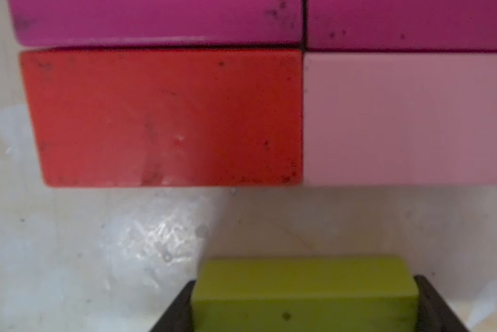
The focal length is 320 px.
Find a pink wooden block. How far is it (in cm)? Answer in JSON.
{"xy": [408, 119], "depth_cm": 7.3}
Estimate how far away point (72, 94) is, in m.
0.069
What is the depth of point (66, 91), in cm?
6.9
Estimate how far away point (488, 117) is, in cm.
7.3
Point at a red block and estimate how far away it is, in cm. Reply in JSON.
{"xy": [141, 117], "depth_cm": 7.1}
